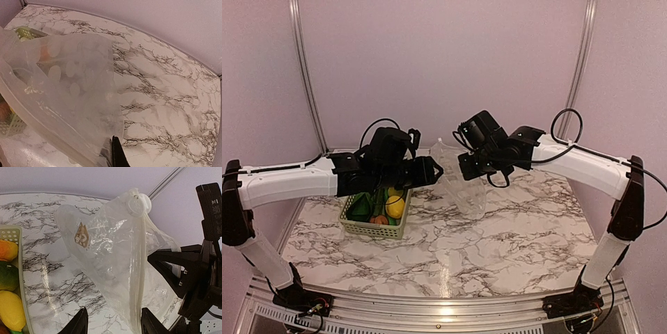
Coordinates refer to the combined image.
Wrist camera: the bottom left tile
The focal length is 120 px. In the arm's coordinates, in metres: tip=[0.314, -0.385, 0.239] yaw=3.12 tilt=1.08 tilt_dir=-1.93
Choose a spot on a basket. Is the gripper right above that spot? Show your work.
Basket: at (16, 234)
Going straight down, the gripper lands at: (68, 313)
Gap right in the picture ≈ -0.174 m
Gap up in the picture ≈ 0.150 m
Picture right, in the arm's axes = (cos(yaw), sin(yaw)) = (cos(3.12), sin(3.12)) = (-1.000, 0.022)
Picture up, in the arm's axes = (-sin(yaw), cos(yaw)) = (-0.022, -1.000)
Move = gap right × picture right + gap up × picture up = -0.174 × (-1.000, 0.022) + 0.150 × (-0.022, -1.000) = (0.171, -0.154) m
New position = tip + move = (0.314, -0.385) + (0.171, -0.154) = (0.485, -0.539) m
Distance to move = √(0.171² + (-0.154)²) = 0.230 m
Lined up (within 0.02 m)? 0.230 ≥ 0.02, so no
